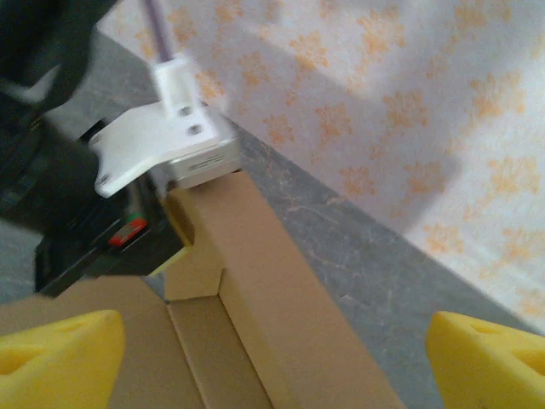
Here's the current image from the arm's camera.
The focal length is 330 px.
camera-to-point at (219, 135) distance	7 inches.
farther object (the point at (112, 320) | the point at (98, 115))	The point at (98, 115).
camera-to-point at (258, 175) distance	19 inches.
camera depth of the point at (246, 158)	20 inches.
